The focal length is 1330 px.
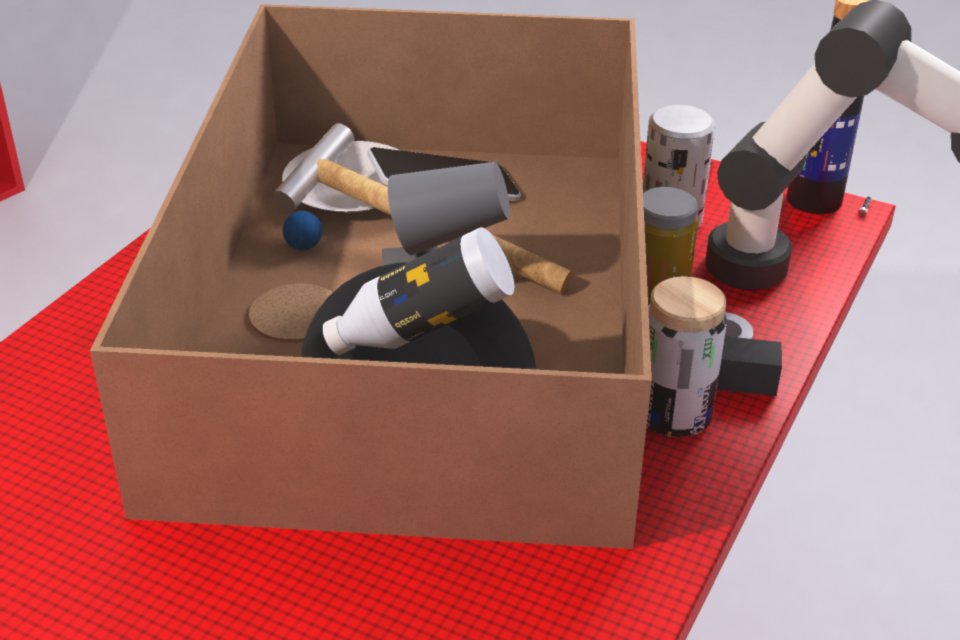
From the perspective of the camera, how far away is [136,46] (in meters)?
3.387

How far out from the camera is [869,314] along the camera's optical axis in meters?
2.506

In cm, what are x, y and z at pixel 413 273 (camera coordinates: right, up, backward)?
(-5.3, 3.7, -106.2)

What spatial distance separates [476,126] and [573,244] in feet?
0.702

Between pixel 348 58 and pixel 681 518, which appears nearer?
pixel 681 518

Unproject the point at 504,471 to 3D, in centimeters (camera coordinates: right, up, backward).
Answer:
(1.8, -11.3, -99.6)

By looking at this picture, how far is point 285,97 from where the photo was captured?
4.894 ft

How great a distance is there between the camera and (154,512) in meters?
1.050

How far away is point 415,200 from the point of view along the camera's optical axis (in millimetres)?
1205

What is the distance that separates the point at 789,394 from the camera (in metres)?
1.186

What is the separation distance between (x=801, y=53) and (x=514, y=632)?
2.700 m

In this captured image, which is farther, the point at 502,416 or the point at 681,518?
the point at 681,518

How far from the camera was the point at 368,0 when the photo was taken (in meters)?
3.625

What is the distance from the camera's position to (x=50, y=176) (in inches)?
113.30

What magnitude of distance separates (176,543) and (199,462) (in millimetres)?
73

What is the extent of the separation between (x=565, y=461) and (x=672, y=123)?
0.473 m

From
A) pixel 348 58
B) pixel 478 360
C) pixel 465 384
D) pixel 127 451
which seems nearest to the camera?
pixel 465 384
